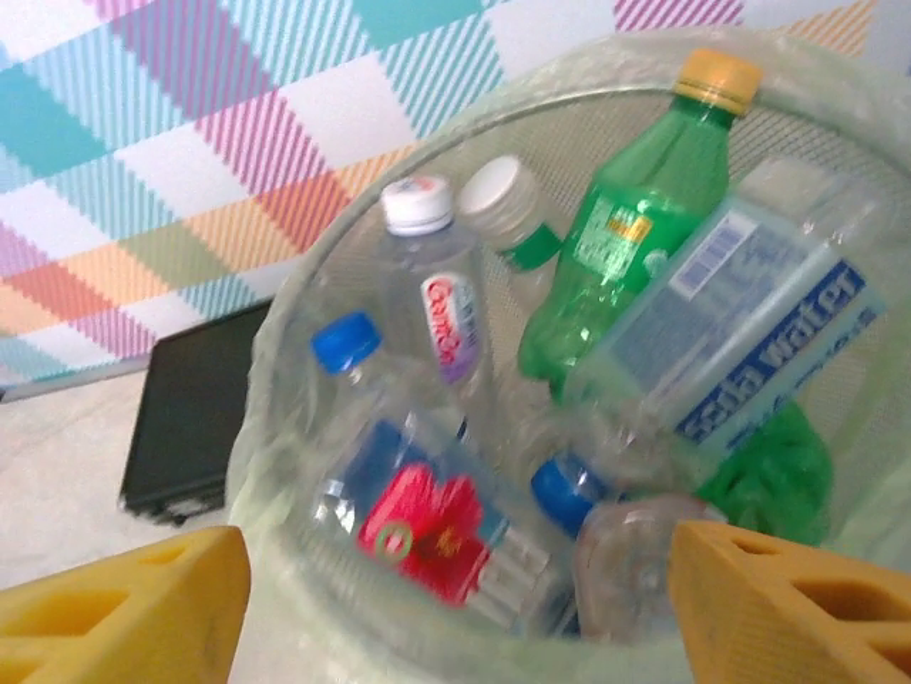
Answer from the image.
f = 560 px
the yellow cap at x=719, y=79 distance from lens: 21 centimetres
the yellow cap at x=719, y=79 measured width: 2 centimetres
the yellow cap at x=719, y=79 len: 3 centimetres
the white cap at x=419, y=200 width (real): 3 centimetres
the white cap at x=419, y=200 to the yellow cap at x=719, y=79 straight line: 13 centimetres
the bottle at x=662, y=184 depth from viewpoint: 23 centimetres
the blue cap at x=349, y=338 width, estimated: 3 centimetres
